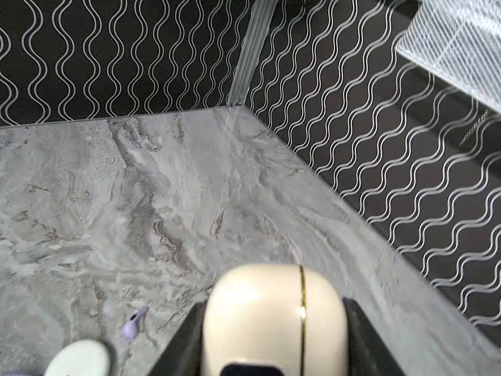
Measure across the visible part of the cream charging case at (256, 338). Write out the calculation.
Physical size ~ 4.1 cm
Opposite edges: (202, 338), (347, 338)
Size in the image = 347 - 202 = 145 px
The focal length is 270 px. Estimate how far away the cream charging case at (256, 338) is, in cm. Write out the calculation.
Distance from the camera = focal length * physical size / size in the image = 270 * 4.1 / 145 = 7.6 cm
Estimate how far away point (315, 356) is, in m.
0.074
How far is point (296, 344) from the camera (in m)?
0.074
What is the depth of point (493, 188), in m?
0.470
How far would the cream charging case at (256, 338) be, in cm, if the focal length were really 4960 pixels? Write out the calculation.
Distance from the camera = focal length * physical size / size in the image = 4960 * 4.1 / 145 = 140.2 cm
